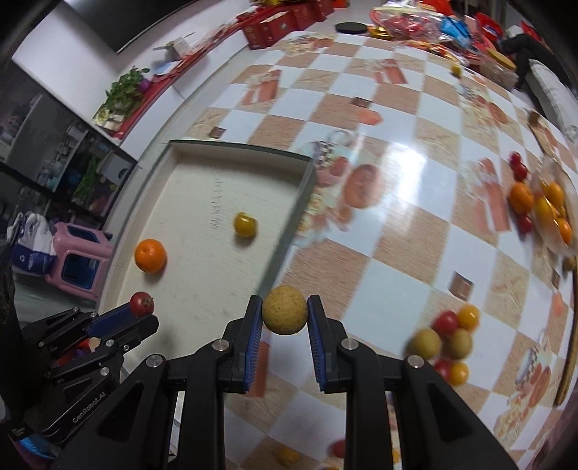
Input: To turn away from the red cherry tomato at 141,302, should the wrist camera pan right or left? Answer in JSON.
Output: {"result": "right"}
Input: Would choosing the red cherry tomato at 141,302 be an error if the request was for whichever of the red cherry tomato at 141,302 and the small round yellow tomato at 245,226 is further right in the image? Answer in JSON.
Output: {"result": "yes"}
